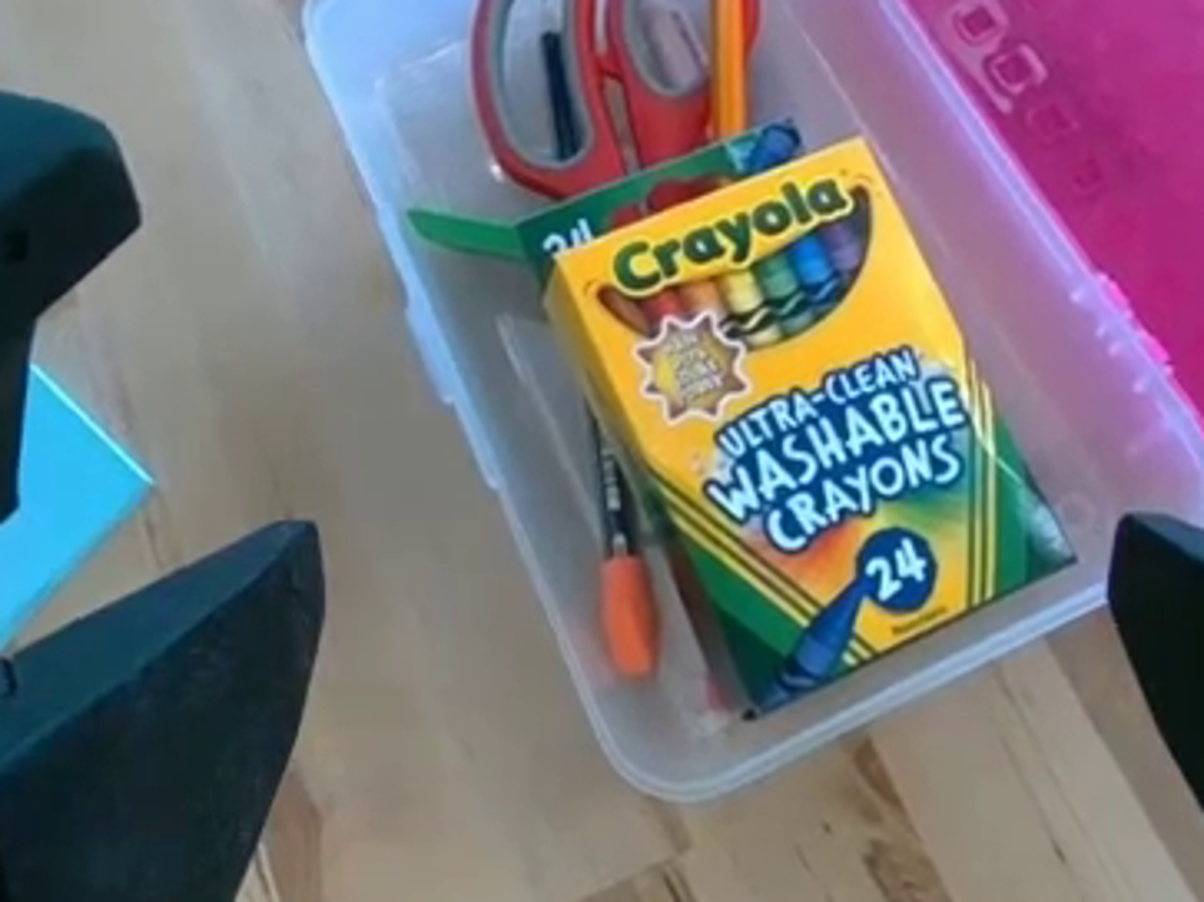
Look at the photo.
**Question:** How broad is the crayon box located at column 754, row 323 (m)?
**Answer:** 0.07 m

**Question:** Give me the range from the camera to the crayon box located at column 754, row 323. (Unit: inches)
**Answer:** 8 in

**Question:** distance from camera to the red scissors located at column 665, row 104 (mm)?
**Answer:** 260 mm

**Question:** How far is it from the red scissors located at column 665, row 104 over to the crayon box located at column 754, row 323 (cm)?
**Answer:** 8 cm

